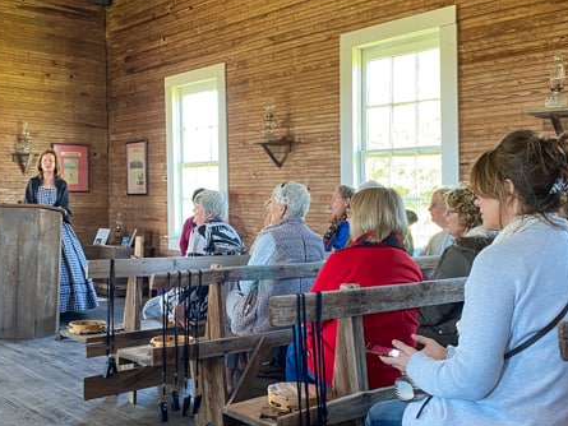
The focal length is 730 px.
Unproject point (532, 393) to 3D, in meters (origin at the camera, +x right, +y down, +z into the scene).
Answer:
(0.55, 0.40, 1.70)

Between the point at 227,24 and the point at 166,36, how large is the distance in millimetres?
1046

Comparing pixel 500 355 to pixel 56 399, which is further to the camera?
pixel 56 399

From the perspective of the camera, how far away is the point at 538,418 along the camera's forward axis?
5.59ft

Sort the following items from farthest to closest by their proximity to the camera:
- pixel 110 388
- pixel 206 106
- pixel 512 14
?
pixel 206 106, pixel 512 14, pixel 110 388

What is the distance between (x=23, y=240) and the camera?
5.84 meters

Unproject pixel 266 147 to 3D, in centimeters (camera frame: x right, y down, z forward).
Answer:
(-17, -60, 668)

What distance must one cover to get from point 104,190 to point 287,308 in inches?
277

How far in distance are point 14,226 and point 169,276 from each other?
3012 millimetres

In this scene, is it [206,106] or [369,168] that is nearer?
[369,168]

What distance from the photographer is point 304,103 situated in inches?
252

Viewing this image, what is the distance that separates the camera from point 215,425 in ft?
11.5

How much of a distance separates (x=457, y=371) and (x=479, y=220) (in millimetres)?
1658

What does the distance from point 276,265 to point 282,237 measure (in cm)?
21

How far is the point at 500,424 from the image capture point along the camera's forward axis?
1.71 meters

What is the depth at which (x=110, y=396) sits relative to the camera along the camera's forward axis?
396 centimetres

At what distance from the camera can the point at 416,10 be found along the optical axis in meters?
5.53

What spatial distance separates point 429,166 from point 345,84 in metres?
0.99

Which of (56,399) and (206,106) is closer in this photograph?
(56,399)

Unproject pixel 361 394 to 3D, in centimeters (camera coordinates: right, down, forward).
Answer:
(26, 62, 256)

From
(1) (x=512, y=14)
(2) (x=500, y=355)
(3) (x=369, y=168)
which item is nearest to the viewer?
(2) (x=500, y=355)

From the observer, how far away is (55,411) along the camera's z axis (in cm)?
384

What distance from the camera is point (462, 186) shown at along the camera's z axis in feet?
11.2
